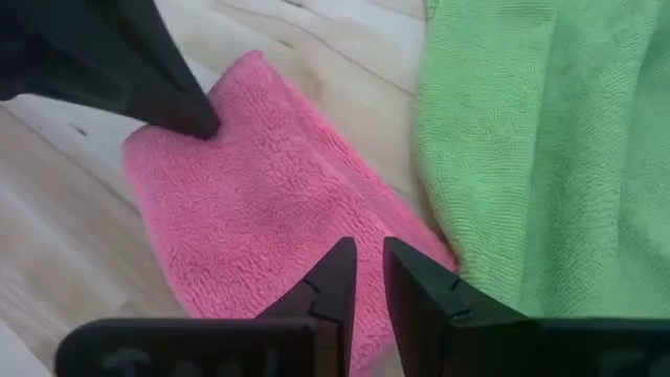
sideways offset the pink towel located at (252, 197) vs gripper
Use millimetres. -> Left 49 mm.
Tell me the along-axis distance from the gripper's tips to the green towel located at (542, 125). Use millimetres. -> About 87 mm.
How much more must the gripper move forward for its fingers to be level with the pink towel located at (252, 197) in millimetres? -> About 48 mm.
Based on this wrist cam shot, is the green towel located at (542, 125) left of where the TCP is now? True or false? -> False.
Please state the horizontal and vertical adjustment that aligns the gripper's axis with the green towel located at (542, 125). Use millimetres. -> Right 100 mm, up 25 mm.
